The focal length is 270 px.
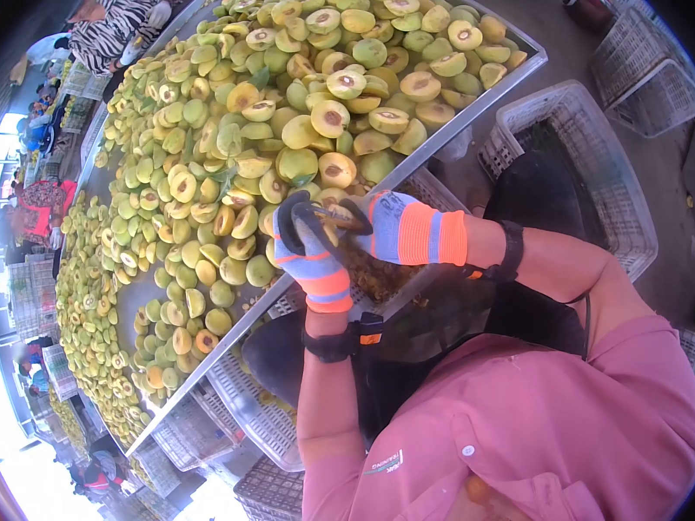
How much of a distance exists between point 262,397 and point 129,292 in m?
0.579

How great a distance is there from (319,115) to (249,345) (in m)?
0.359

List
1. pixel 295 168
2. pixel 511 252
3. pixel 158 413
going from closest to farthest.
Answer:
pixel 511 252 < pixel 295 168 < pixel 158 413

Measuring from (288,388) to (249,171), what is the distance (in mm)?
344

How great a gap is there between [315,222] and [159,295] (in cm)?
64.5

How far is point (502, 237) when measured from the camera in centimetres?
24.1

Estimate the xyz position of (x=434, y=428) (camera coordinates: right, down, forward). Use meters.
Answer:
(0.088, 0.166, 0.218)

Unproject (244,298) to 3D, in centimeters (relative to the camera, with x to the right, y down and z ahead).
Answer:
(-20.5, 7.3, 50.1)

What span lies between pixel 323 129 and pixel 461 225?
9.24 inches

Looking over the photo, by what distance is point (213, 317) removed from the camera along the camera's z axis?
1.621ft

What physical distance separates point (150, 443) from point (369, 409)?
213.1 centimetres

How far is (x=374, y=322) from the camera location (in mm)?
333

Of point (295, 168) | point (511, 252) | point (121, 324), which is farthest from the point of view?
point (121, 324)

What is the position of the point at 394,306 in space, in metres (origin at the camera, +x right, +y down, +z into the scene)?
(0.102, 0.100, 0.571)

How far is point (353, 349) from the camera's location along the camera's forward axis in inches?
13.26

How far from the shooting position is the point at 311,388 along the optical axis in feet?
1.065

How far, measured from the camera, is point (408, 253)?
0.268 metres

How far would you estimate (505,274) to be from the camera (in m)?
0.256

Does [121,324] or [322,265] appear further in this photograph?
[121,324]

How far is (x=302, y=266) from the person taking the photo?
0.930 ft

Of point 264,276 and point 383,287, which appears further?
point 383,287

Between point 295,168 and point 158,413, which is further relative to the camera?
point 158,413

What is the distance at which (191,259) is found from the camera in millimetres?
500
